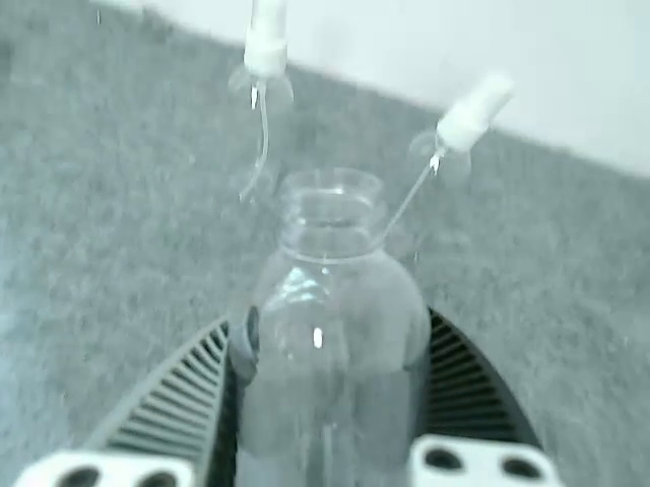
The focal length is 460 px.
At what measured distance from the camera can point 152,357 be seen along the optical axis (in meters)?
0.239

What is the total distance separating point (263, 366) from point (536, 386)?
0.247 metres

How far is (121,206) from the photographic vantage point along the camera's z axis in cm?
28.7

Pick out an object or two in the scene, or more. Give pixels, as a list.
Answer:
- clear bottle (331, 245)

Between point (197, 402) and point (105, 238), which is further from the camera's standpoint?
point (105, 238)

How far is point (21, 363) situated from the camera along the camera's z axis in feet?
0.743

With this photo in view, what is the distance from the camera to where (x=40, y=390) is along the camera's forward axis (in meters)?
0.223

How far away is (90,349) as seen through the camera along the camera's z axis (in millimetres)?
236

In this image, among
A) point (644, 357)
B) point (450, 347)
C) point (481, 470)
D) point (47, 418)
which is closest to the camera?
point (481, 470)

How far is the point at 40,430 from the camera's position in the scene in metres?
0.215

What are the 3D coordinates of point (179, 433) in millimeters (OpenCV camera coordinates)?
(-23, 33, 79)

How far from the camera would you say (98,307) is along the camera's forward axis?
9.64 inches

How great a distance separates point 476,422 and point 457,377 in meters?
0.012

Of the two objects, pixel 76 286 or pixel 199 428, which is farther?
pixel 76 286

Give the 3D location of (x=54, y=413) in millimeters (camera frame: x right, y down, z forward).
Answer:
(-124, 83, 220)

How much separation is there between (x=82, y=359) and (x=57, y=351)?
1.3 cm

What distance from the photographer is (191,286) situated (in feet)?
0.854

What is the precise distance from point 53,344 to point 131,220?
78mm
